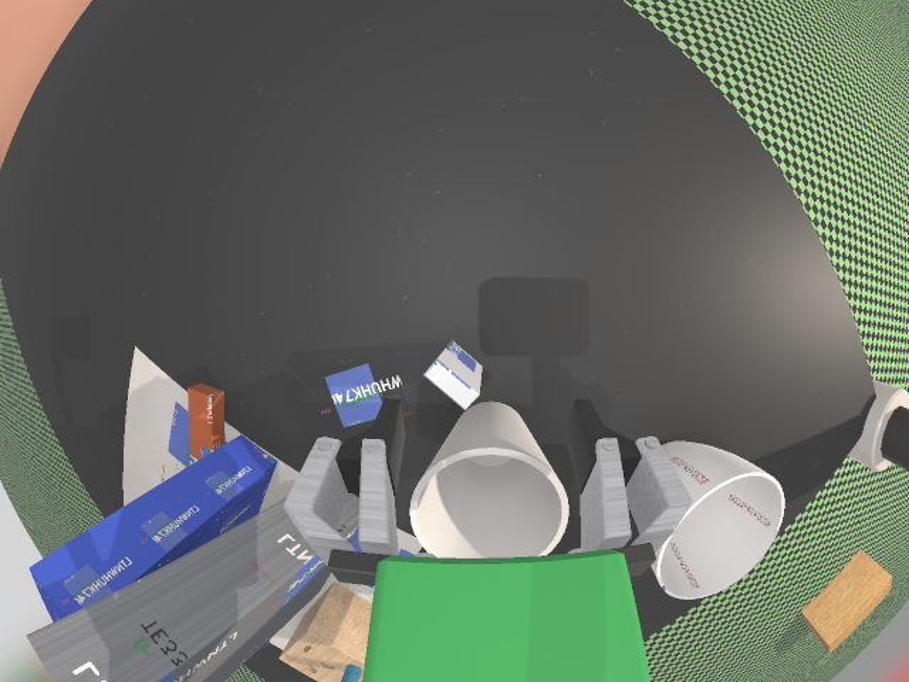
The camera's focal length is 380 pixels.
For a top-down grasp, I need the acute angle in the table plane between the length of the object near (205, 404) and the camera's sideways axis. 80°
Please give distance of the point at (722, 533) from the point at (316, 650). 31 cm
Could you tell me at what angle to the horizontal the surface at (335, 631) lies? 90°
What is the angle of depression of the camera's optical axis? 81°
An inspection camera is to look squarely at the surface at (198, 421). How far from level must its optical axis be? 90°
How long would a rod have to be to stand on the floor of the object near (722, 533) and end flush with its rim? 8 cm
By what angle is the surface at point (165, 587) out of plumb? 0°
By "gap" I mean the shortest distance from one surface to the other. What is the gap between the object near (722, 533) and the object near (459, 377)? 12 cm
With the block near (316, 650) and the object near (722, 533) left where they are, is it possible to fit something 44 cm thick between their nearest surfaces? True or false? false
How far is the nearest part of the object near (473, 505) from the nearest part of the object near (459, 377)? 1 cm
